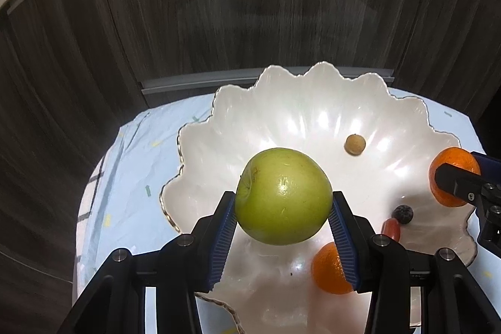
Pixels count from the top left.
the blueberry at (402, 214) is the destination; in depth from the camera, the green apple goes farther
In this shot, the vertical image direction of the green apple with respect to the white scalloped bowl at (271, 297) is up.
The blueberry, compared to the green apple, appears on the right side in the image.
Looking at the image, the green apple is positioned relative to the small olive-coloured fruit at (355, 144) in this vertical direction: down.
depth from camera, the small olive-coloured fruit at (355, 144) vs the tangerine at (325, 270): farther
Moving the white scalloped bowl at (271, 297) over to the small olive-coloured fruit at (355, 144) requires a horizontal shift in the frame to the right.
